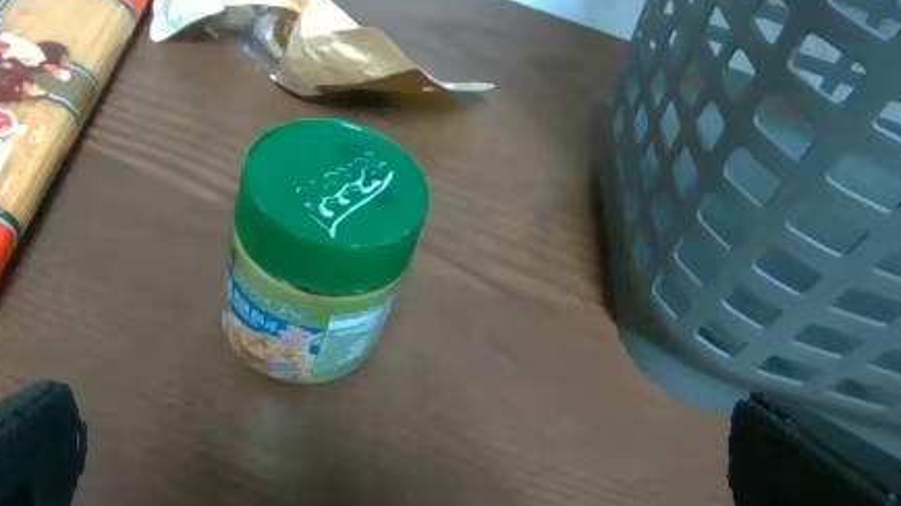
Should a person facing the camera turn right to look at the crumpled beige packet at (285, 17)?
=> yes
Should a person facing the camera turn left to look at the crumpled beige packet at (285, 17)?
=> no
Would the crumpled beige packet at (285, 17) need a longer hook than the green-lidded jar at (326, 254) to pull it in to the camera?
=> yes
